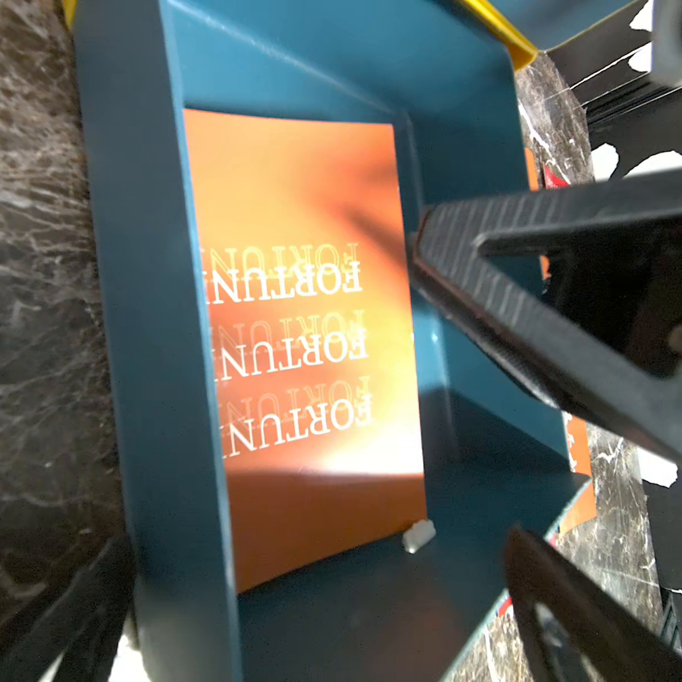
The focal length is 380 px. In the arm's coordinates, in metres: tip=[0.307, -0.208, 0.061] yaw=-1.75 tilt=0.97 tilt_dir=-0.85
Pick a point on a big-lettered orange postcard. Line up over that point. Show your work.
Big-lettered orange postcard: pixel (295, 186)
Where the gripper would land: (250, 526)
Error right in the picture ≈ 0.004 m
Error up in the picture ≈ 0.102 m
Picture right, in the arm's axes = (cos(yaw), sin(yaw)) = (cos(-1.75), sin(-1.75)) = (-0.178, -0.984)
Picture up, in the arm's axes = (-sin(yaw), cos(yaw)) = (0.984, -0.178)
Move = error right × picture right + error up × picture up = 0.004 × (-0.178, -0.984) + 0.102 × (0.984, -0.178) = (0.100, -0.022) m
New position = tip + move = (0.307, -0.208) + (0.100, -0.022) = (0.407, -0.230) m
Distance to move = √(0.100² + (-0.022)²) = 0.102 m
Lined up already (within 0.02 m)? 0.102 ≥ 0.02, so no
